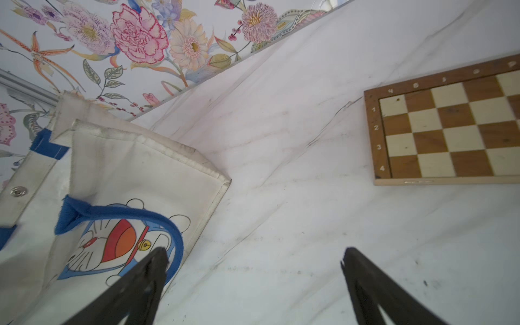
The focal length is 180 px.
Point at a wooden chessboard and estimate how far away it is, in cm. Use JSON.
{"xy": [445, 119], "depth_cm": 20.2}
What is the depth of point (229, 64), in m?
0.527
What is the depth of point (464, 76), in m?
0.206
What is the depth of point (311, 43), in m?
0.374
